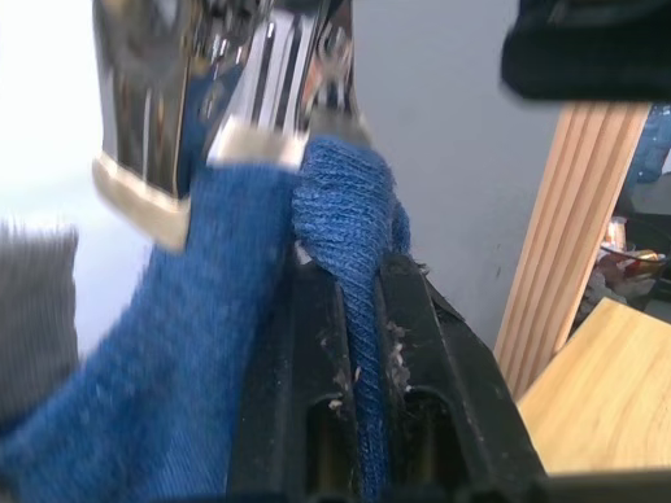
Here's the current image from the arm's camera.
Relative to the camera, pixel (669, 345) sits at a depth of 38.6 centimeters.
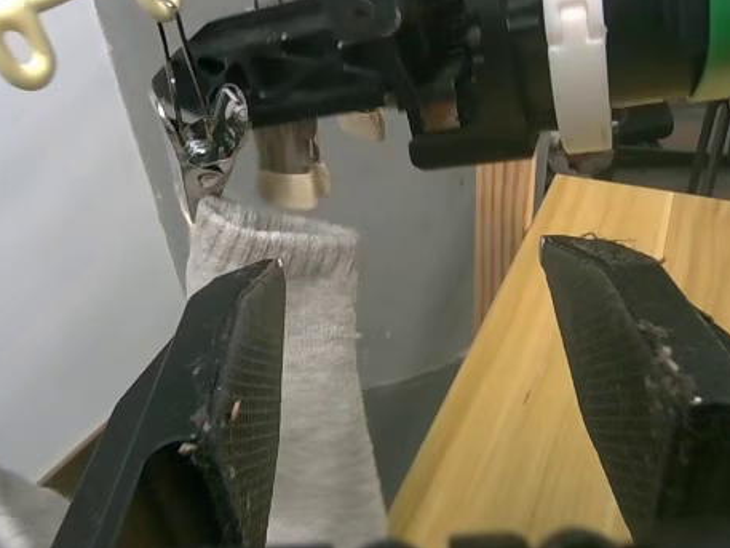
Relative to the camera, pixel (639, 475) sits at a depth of 7.3 centimeters.
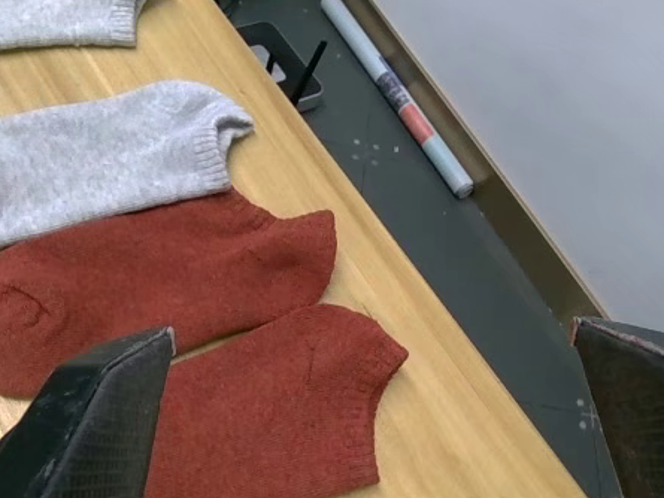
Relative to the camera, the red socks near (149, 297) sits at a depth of 28.5 centimeters.
